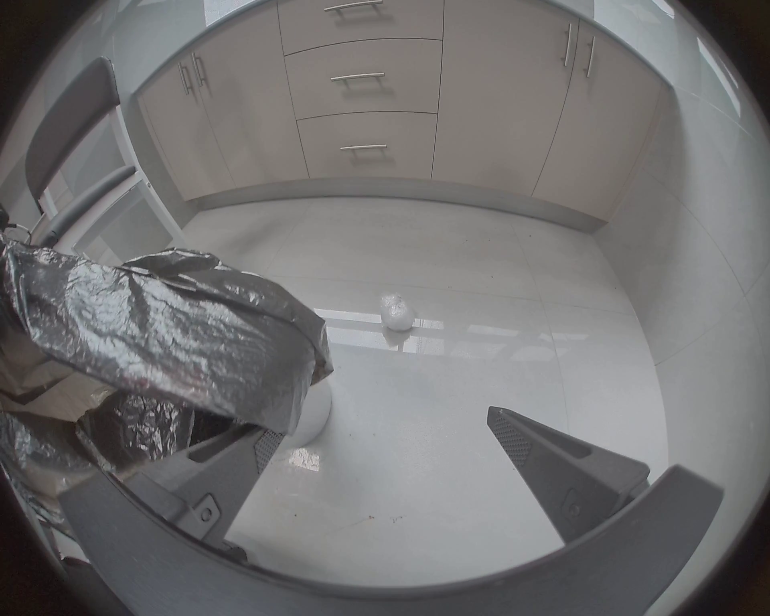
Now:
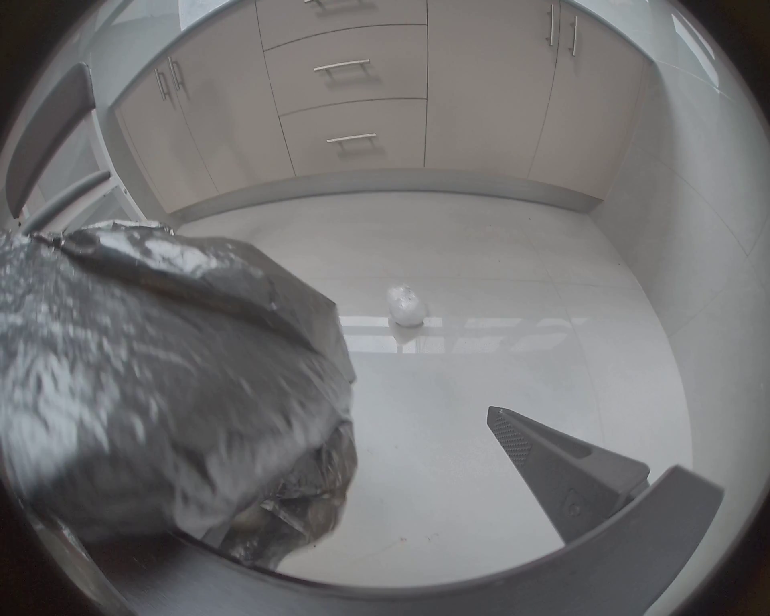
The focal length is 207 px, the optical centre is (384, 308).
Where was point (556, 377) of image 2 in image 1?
[530, 391]
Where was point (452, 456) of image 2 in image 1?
[422, 449]
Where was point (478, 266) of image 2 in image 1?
[471, 279]
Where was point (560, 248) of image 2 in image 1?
[556, 268]
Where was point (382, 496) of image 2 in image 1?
[357, 476]
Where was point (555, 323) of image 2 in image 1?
[537, 340]
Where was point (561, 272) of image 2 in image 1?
[553, 292]
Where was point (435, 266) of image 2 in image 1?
[430, 277]
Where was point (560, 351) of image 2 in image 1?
[538, 367]
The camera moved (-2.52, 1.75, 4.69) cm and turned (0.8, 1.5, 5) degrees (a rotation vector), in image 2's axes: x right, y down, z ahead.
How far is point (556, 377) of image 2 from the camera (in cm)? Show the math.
Match in image 1: (530, 391)
Lens distortion: too large to triangulate
Depth ≈ 31.9 cm
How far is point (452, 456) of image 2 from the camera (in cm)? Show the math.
Match in image 1: (422, 449)
Lens distortion: too large to triangulate
Depth ≈ 26.9 cm
